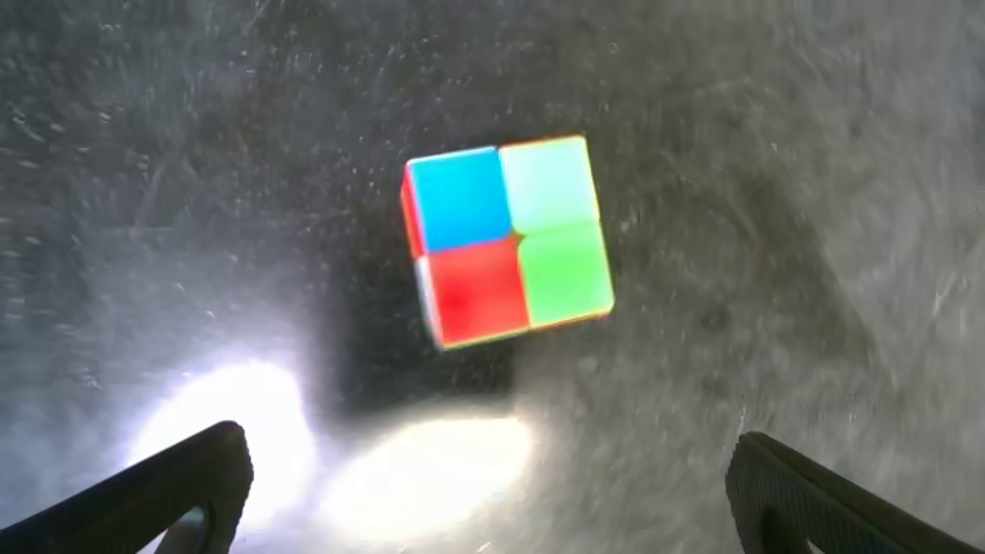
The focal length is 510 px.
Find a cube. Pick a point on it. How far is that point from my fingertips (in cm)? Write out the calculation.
Where the fingertips would meet: pixel (491, 436), depth ≈ 9.9 cm
Cube: pixel (500, 205), depth ≈ 13.6 cm
Ahead = object depth − fingertip depth = 13.6 − 9.9 = 3.7 cm
Right of the fingertips ≈ 0.3 cm
Down from the fingertips ≈ -5.1 cm
Distance = √(ahead² + right² + down²) = √(3.7² + 0.3² + (-5.1)²) = 6.3 cm
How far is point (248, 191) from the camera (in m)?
0.17
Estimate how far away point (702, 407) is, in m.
0.20
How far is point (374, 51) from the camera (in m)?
0.18
